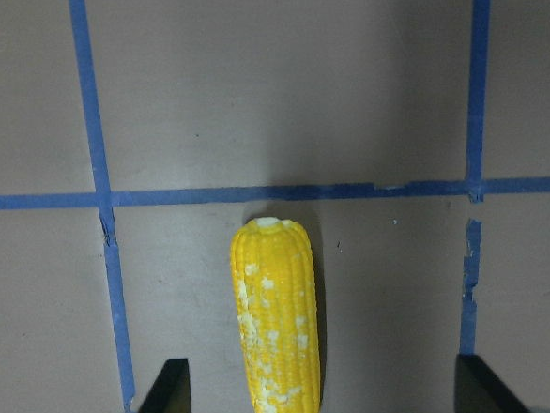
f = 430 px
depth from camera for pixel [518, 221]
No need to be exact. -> ~27cm
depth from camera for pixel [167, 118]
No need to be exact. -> ~27cm
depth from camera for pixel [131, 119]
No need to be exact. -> ~28cm
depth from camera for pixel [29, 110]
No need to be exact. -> ~28cm
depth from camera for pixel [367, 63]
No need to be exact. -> ~26cm
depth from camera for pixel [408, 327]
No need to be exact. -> ~29cm
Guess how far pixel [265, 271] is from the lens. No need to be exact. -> ~25cm
